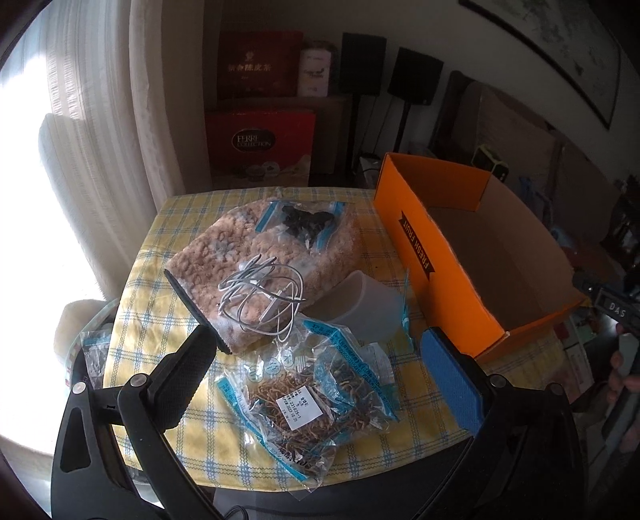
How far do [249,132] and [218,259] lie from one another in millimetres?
468

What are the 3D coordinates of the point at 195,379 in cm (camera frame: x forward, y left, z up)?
(7.8, 4.7, -4.6)

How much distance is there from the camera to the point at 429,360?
9.0cm

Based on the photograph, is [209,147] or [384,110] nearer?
[209,147]

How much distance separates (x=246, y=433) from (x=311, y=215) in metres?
0.23

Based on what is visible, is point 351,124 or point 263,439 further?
point 351,124

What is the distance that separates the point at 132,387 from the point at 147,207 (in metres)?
0.48

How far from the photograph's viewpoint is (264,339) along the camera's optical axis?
8.78 inches

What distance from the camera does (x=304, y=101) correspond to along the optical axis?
0.61 meters

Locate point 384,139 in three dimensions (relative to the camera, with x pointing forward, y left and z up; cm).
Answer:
(102.2, -30.8, 54.9)

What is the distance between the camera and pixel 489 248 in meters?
0.35

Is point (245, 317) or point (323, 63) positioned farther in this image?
point (323, 63)

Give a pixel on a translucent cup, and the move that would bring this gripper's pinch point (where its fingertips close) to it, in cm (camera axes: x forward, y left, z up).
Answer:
(360, 308), offset (6.5, -3.5, -0.6)

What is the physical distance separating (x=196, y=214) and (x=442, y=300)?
349 millimetres

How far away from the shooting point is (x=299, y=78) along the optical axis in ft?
1.94

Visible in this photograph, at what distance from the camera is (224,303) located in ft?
0.69

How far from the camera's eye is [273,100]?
0.58m

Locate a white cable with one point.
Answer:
(260, 300)

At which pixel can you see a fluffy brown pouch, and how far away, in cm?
(239,257), 26.4 cm

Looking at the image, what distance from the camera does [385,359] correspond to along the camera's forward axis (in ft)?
0.66
